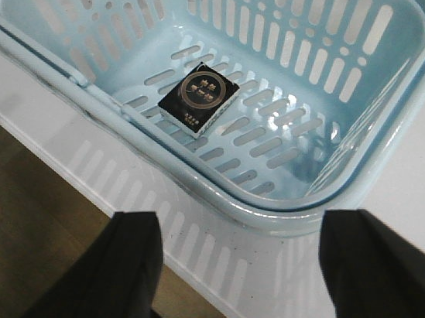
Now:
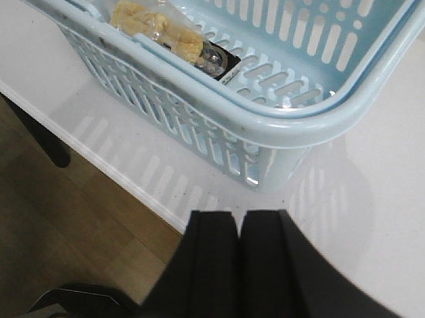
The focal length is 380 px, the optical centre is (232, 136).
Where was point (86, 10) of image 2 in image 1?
[70, 76]
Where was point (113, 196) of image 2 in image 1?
hidden
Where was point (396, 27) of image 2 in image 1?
[402, 98]
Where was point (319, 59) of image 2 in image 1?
[321, 89]
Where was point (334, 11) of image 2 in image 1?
[337, 46]
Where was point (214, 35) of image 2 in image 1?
[212, 58]
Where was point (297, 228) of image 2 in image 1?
on the gripper
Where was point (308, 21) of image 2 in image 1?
[310, 52]
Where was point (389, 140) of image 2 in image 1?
[392, 175]
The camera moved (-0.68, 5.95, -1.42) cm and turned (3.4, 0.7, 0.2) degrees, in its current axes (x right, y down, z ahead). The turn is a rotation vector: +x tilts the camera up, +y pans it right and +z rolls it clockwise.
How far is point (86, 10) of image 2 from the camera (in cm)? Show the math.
Same point in image 1: (70, 76)
Lens distortion: small
Without the rotation = (70, 76) rotated by (-3.4, -0.7, -0.2) degrees = (66, 99)
Disparity in y = 99 - 10 = 89 px
Pixels from centre = 99 - 136 = -37 px
Depth = (focal length × move down - pixels from centre × move ahead) / disparity = (380 × 5.95 - (-37) × (-1.42)) / 89 = (2261 - 52.54) / 89 = 2208.46 / 89 = 24.8 cm
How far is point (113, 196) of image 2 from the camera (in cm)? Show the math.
Same point in image 1: hidden, so can't triangulate
Estimated depth ≈ 127.0 cm
